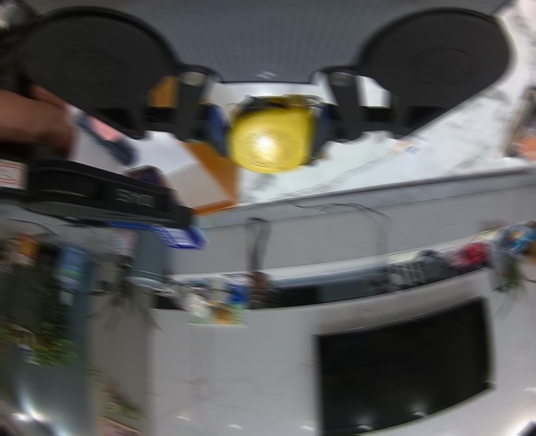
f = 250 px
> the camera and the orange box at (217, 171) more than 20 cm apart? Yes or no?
yes
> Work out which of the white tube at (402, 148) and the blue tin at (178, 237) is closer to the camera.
The blue tin, it seems.
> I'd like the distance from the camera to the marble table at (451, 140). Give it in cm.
The camera is 38.9 cm from the marble table at (451, 140).
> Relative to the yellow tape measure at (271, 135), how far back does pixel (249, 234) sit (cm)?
139.0 cm, approximately.
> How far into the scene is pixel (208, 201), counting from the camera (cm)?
Its depth is about 38.8 cm.
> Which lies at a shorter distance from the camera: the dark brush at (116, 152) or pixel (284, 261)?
The dark brush at (116, 152) is closest.
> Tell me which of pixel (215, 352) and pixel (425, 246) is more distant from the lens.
pixel (215, 352)
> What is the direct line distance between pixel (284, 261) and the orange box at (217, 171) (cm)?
Best guess: 113.2 cm.
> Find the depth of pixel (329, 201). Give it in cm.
Somewhere near 134.5 cm.
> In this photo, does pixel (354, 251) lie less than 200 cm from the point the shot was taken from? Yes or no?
yes
